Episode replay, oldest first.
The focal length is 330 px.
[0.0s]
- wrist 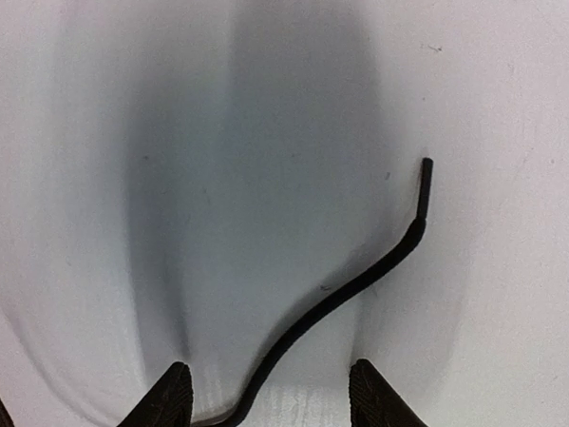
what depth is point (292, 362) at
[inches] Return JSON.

{"estimate_in": 3.9}

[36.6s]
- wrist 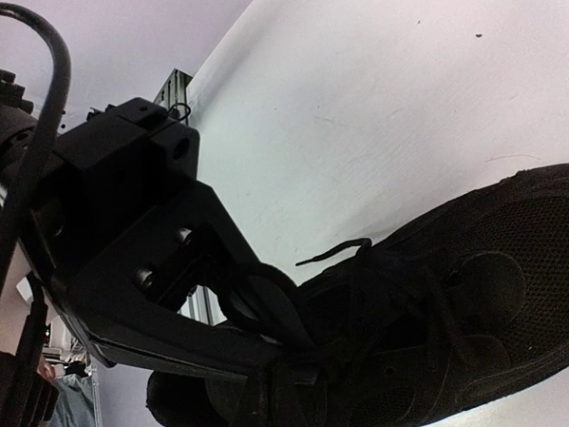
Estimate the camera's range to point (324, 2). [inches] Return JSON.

{"estimate_in": 12.8}

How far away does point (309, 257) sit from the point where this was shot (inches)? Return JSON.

{"estimate_in": 10.1}

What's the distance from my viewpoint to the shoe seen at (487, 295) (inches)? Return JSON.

{"estimate_in": 3.8}

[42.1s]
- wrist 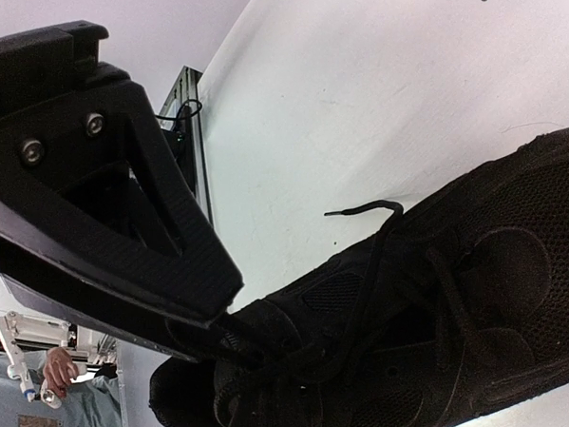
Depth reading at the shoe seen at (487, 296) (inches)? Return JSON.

{"estimate_in": 3.2}

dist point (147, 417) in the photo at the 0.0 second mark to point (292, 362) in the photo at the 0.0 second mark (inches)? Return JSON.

{"estimate_in": 2.0}

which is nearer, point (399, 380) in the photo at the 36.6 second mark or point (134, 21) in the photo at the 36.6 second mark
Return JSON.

{"estimate": "point (399, 380) in the photo at the 36.6 second mark"}

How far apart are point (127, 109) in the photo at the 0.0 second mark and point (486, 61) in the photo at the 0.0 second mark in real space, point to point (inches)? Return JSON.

{"estimate_in": 4.5}

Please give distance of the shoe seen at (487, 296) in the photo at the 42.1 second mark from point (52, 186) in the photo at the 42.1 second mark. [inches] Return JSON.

{"estimate_in": 5.2}

